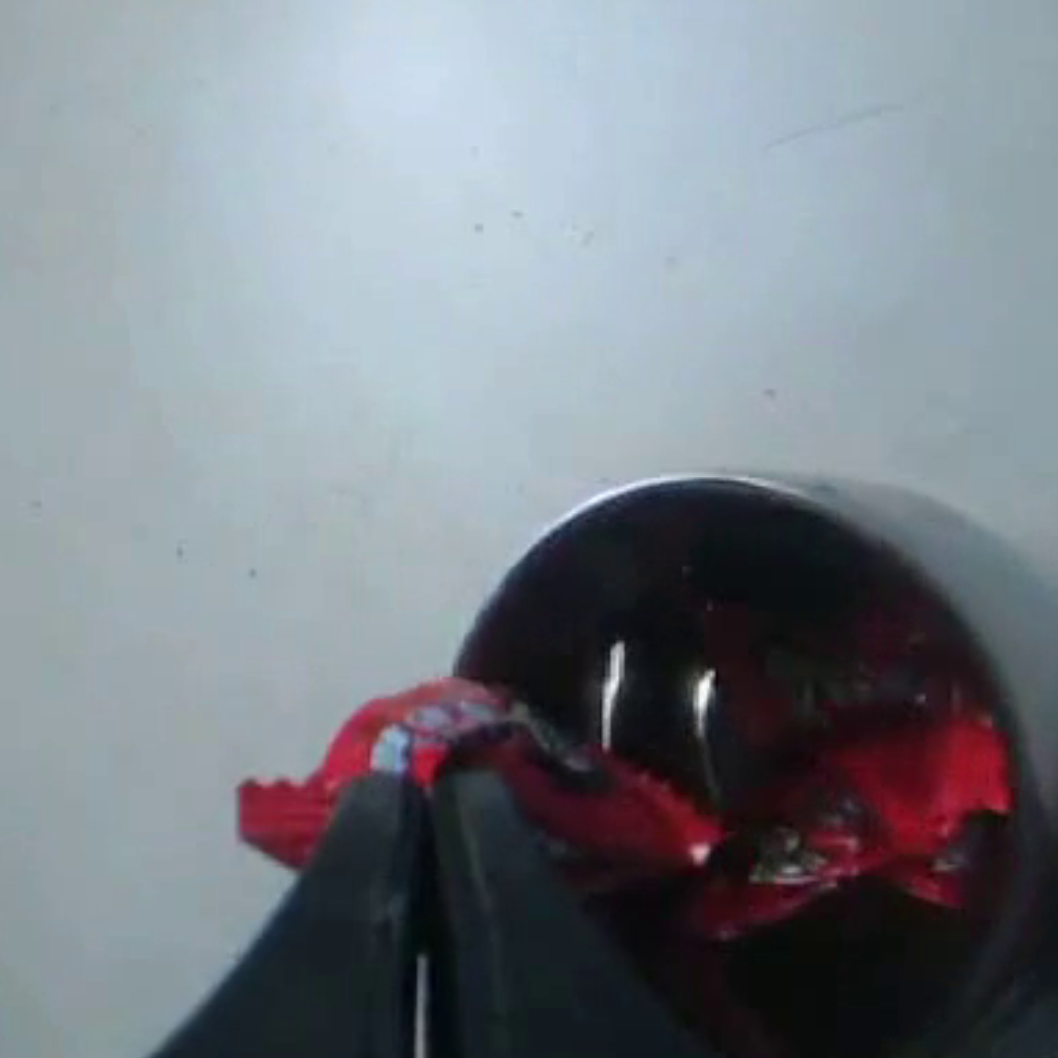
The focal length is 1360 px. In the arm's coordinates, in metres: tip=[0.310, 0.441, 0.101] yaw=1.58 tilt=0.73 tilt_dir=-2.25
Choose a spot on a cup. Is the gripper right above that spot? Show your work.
Cup: at (1034, 628)
Spot straight below the gripper: (757, 782)
Error right in the image ≈ 0.039 m
Error up in the image ≈ 0.022 m
Image right, in the arm's axes = (cos(yaw), sin(yaw)) = (cos(1.58), sin(1.58)) = (-0.009, 1.000)
Image up, in the arm's axes = (-sin(yaw), cos(yaw)) = (-1.000, -0.009)
Move = error right × image right + error up × image up = 0.039 × (-0.009, 1.000) + 0.022 × (-1.000, -0.009) = (-0.022, 0.039) m
New position = tip + move = (0.310, 0.441) + (-0.022, 0.039) = (0.288, 0.480) m
Distance to move = √((-0.022)² + 0.039²) = 0.045 m
Lined up (within 0.02 m)? 0.045 ≥ 0.02, so no
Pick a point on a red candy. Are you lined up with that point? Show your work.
Red candy: at (388, 758)
Spot straight below the gripper: (757, 782)
Error right in the image ≈ -0.002 m
Error up in the image ≈ 0.010 m
Image right, in the arm's axes = (cos(yaw), sin(yaw)) = (cos(1.58), sin(1.58)) = (-0.009, 1.000)
Image up, in the arm's axes = (-sin(yaw), cos(yaw)) = (-1.000, -0.009)
Move = error right × image right + error up × image up = -0.002 × (-0.009, 1.000) + 0.010 × (-1.000, -0.009) = (-0.010, -0.002) m
New position = tip + move = (0.310, 0.441) + (-0.010, -0.002) = (0.300, 0.439) m
Distance to move = √((-0.010)² + (-0.002)²) = 0.010 m
Lined up (within 0.02 m)? 0.010 < 0.02, so yes
